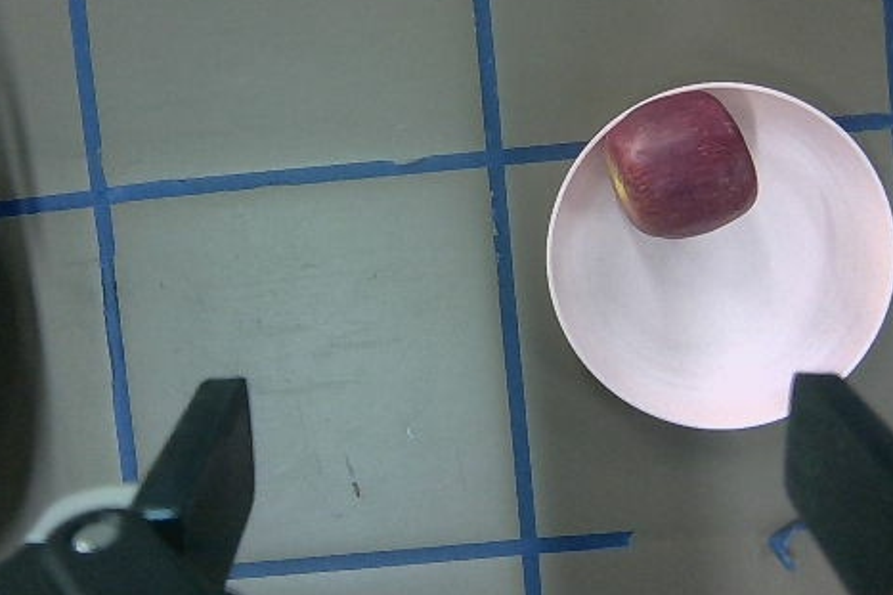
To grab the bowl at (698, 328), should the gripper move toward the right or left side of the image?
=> Right.
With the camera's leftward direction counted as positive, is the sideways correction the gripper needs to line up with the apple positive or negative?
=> Negative.
